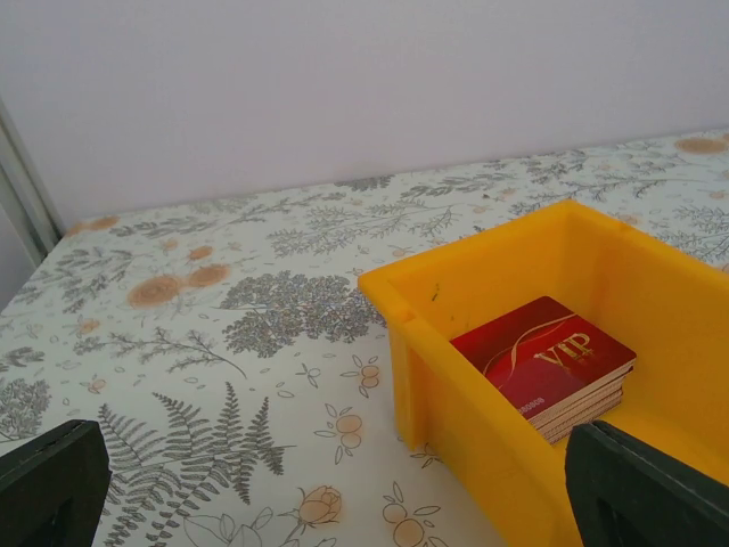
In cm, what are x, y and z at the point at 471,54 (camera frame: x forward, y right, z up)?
(44.1, 9.3, 19.4)

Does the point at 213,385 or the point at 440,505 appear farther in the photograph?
the point at 213,385

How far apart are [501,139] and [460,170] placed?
0.051 meters

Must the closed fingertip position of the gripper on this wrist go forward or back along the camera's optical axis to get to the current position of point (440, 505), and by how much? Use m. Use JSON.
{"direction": "forward", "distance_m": 0.112}

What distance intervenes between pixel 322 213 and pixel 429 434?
0.255m

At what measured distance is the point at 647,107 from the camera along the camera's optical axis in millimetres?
485

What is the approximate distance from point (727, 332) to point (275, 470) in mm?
193

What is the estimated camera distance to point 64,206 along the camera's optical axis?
47.6 cm

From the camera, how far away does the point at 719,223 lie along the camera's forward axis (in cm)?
36.2

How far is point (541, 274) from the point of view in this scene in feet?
0.833

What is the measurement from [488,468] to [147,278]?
0.298 m

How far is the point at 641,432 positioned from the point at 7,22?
52.7 cm

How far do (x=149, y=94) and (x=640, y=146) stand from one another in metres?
0.460

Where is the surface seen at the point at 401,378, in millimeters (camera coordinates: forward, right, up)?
(210, 15, -44)

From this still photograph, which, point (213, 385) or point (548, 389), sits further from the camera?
point (213, 385)

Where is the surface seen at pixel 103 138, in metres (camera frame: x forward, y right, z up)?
(0.445, -0.247, 0.127)

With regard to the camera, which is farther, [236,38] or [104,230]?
[104,230]

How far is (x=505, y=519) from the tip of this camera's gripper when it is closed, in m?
0.117

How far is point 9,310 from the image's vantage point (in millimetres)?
356

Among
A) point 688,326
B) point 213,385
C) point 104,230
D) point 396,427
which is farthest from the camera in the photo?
point 104,230

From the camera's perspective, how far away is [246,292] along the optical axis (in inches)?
13.70

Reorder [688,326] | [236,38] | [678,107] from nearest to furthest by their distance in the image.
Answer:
[688,326]
[236,38]
[678,107]

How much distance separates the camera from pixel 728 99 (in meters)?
0.489

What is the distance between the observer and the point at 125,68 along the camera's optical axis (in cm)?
41.5

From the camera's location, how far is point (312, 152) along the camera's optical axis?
47.5cm

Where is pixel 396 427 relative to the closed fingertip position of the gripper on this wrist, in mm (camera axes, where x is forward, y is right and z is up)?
(145, 21, -40)

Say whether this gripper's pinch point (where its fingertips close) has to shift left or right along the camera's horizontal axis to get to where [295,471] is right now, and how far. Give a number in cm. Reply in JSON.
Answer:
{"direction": "left", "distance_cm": 2.7}
